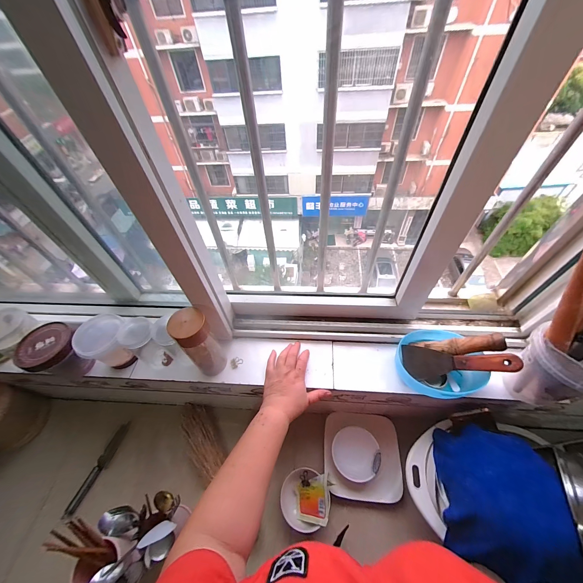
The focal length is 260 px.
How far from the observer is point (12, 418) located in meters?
0.617

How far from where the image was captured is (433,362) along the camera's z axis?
0.516m

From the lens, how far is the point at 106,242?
0.503 meters

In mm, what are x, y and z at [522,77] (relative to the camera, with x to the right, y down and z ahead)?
(226, -209, 251)

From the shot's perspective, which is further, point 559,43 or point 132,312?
point 132,312

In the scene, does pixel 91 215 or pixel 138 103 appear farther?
pixel 91 215

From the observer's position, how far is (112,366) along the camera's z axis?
56.0 cm

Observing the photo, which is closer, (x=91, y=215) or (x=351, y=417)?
(x=91, y=215)

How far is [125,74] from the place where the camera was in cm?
24.6

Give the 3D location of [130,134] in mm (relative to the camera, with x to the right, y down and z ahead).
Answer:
(-160, -157, 255)

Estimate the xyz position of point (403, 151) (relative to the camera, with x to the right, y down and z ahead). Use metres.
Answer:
(0.179, -0.224, 0.409)

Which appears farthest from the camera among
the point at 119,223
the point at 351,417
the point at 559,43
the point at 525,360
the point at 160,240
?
the point at 351,417

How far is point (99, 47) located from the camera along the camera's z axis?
21.5 centimetres

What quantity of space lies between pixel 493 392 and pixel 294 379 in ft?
1.334

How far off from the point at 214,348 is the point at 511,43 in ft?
1.897

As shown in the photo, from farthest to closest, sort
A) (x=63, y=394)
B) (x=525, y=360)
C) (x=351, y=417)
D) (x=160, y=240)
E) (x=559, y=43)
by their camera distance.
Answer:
(x=63, y=394) → (x=351, y=417) → (x=525, y=360) → (x=160, y=240) → (x=559, y=43)

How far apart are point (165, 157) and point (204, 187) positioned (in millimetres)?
172

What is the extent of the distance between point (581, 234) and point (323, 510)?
74.7 centimetres

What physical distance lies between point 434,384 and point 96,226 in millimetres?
721

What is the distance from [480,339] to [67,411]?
107.8cm

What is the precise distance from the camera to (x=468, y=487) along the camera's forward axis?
0.424 meters

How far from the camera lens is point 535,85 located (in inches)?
10.03

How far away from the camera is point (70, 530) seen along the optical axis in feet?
1.397
